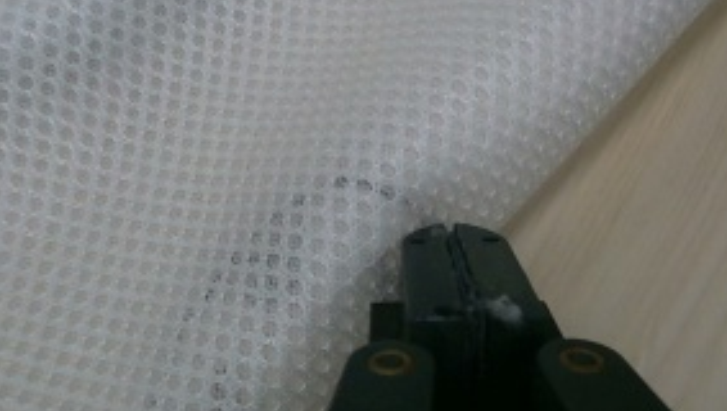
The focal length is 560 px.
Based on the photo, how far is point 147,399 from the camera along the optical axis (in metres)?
0.11

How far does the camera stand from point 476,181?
123 mm

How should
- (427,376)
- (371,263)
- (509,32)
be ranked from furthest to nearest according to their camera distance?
1. (509,32)
2. (371,263)
3. (427,376)

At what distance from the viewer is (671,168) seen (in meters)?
0.14

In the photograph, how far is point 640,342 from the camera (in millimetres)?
128

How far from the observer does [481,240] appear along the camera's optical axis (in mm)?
99

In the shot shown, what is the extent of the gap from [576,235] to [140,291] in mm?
105

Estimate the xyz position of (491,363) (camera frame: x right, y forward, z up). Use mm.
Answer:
(18, 77, -22)

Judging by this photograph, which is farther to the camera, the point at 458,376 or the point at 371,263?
the point at 371,263

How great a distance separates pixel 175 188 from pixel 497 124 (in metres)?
0.08

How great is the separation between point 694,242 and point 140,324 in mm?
133

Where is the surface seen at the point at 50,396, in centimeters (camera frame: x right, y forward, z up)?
(-6.1, 11.1, -3.7)

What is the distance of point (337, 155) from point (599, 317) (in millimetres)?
74

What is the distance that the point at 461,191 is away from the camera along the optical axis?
4.82 inches

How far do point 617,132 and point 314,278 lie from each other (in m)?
0.09

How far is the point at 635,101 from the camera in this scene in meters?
0.15

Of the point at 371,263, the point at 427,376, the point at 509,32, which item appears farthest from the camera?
the point at 509,32

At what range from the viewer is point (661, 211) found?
138mm

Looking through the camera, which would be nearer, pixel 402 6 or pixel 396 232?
pixel 396 232

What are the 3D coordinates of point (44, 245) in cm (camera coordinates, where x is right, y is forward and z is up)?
(-7.3, 13.4, -0.9)

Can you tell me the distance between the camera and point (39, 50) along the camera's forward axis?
157 millimetres

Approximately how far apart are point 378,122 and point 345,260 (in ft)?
0.12
